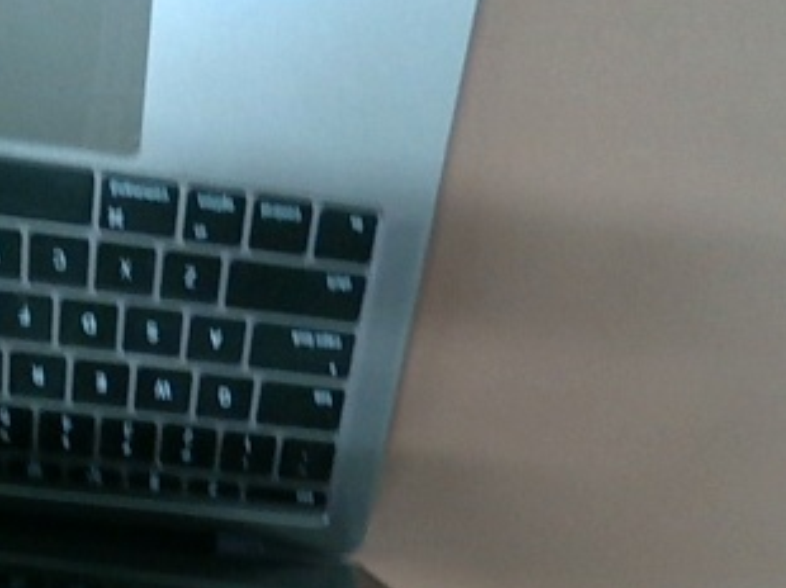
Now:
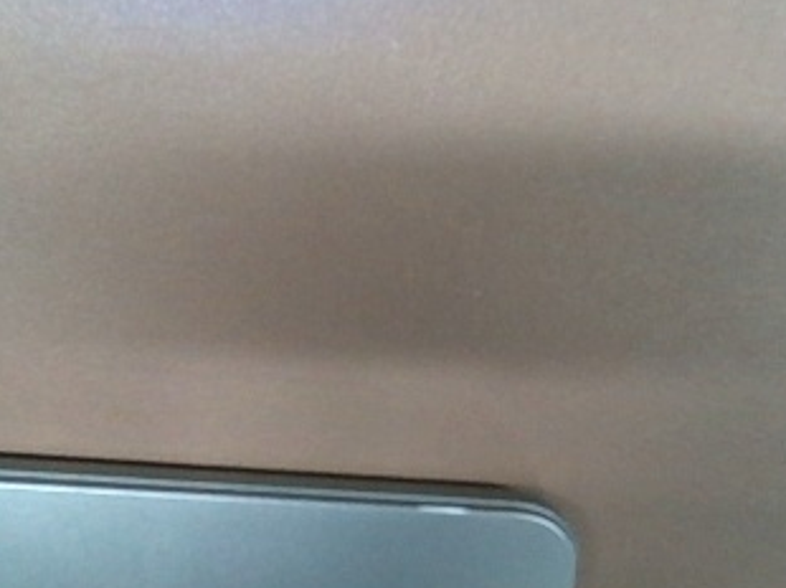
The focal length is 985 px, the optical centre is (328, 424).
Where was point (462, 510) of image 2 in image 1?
out of view
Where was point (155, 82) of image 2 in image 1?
out of view
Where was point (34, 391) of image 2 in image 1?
out of view
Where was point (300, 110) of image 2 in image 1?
out of view
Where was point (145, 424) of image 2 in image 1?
out of view
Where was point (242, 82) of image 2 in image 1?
out of view
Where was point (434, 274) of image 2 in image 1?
out of view
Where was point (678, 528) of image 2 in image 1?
out of view
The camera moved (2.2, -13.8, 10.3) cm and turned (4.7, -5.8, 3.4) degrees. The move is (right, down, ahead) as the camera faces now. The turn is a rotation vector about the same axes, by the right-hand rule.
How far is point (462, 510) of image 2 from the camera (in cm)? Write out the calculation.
Match in image 1: out of view, so can't triangulate
Estimated depth ≈ 14.8 cm
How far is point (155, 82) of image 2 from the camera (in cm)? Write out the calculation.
Match in image 1: out of view, so can't triangulate
Estimated depth ≈ 13.4 cm
